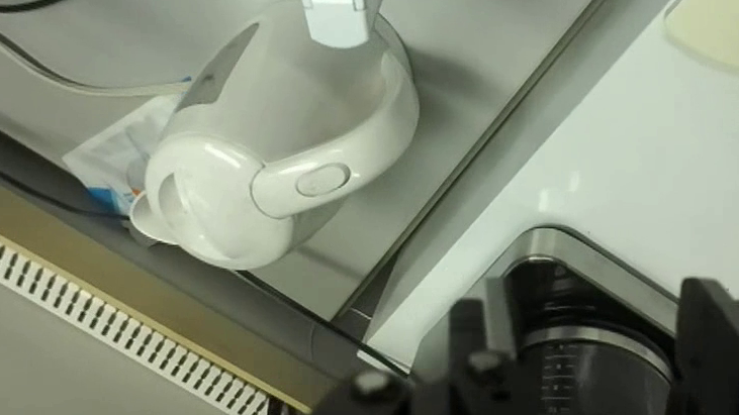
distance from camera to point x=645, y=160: 57.6 cm
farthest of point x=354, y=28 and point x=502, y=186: point x=502, y=186
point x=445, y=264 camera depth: 70.1 cm
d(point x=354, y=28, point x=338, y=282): 54.5 cm
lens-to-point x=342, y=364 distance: 80.8 cm
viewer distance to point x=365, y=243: 88.6 cm
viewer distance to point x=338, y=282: 92.6 cm
